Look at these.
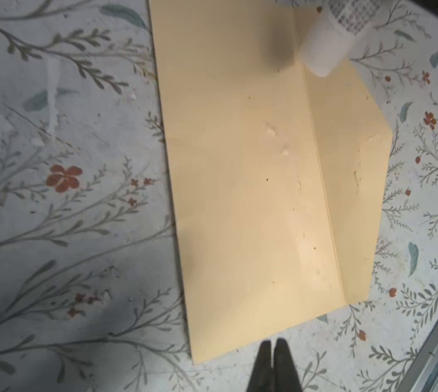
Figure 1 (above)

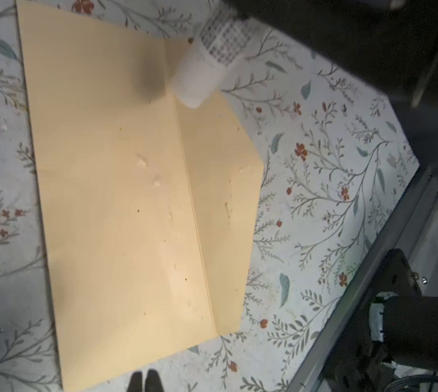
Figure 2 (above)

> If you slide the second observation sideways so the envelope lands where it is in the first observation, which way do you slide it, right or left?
right
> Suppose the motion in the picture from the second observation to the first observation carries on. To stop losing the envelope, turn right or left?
right
